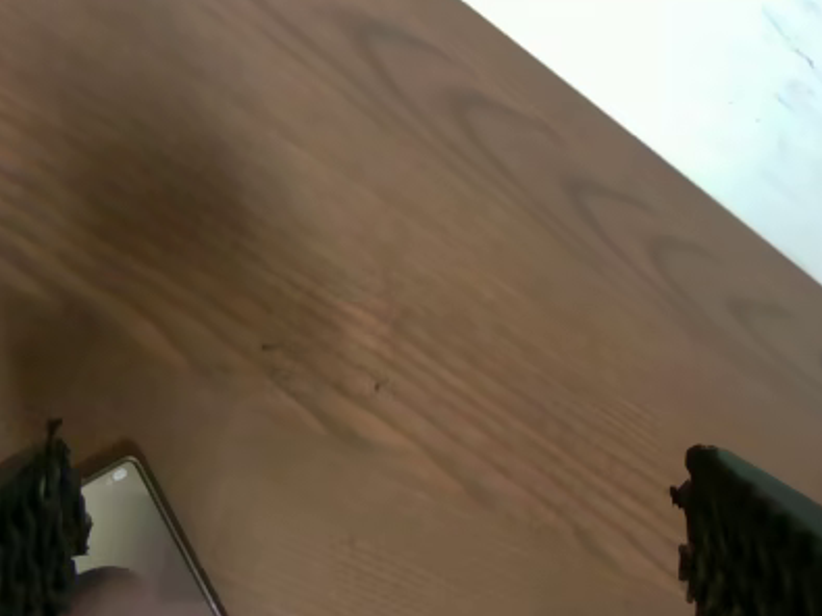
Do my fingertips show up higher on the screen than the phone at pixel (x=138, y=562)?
yes
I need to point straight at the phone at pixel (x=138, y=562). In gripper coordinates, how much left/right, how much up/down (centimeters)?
left 10.0 / down 15.0
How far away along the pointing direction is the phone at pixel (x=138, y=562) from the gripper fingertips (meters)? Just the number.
0.106
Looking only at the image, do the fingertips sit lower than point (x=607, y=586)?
no
